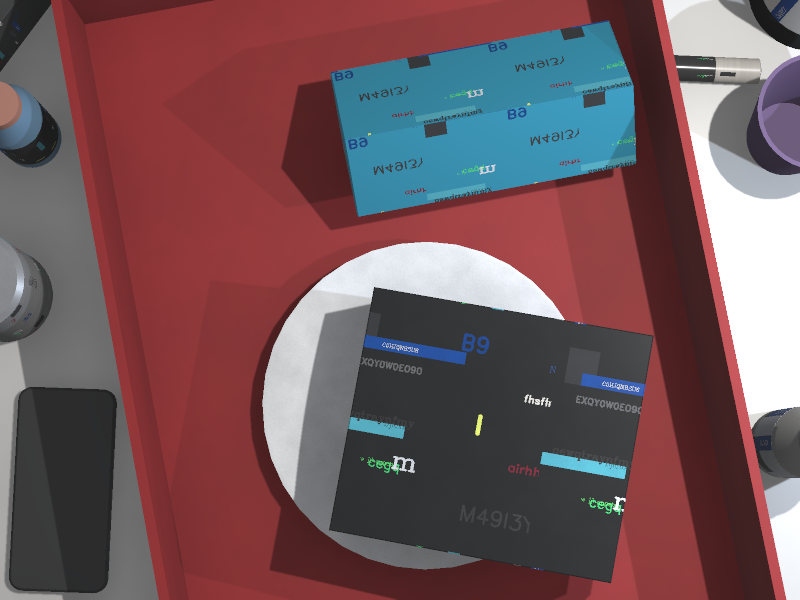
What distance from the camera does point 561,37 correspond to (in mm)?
1369

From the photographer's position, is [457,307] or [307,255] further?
[307,255]

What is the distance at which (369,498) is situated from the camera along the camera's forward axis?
1303mm

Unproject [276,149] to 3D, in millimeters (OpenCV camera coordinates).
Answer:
(-89, -108, 1421)

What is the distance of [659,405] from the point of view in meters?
1.408

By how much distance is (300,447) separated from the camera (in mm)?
1389

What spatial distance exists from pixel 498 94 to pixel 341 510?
29.9cm

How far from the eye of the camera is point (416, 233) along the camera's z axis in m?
1.417

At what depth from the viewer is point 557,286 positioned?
1415 mm

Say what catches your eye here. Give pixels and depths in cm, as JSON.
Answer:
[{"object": "battery", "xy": [718, 69], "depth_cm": 141.4}]

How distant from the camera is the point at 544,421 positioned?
1298 millimetres

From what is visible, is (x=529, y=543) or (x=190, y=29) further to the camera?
(x=190, y=29)

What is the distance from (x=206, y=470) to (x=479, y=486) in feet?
0.709

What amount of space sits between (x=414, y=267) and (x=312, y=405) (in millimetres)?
122

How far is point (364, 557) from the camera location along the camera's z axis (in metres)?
1.396

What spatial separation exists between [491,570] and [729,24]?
0.431 m

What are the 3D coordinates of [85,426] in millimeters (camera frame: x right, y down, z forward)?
(-223, 90, 1397)
